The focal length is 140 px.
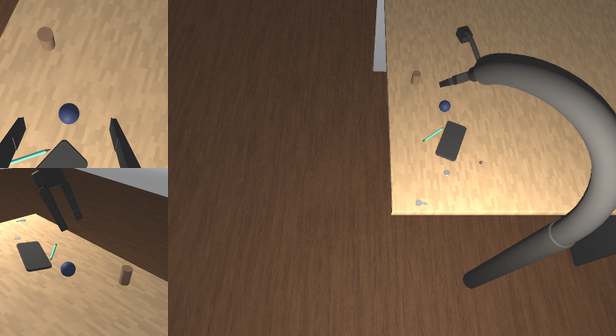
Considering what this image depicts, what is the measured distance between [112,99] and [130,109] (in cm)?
4.7

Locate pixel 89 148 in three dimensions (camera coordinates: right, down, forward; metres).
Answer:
(0.012, 0.140, 0.303)

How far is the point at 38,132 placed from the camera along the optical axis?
0.29 metres

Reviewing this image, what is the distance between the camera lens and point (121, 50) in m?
0.34

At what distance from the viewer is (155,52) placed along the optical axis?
35.2 centimetres

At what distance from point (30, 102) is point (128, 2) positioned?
34.3 cm

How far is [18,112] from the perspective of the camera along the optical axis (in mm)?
293

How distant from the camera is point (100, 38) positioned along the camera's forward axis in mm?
339

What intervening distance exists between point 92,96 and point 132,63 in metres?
0.13

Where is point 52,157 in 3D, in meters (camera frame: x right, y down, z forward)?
(-0.064, 0.150, 0.283)

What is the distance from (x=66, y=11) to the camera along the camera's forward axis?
13.27 inches

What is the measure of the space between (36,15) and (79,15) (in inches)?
3.95

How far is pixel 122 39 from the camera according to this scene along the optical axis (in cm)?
34.6

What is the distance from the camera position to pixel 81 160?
11.40 inches

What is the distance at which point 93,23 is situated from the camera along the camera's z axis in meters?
0.34

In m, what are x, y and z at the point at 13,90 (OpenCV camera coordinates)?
(-0.154, 0.014, 0.298)
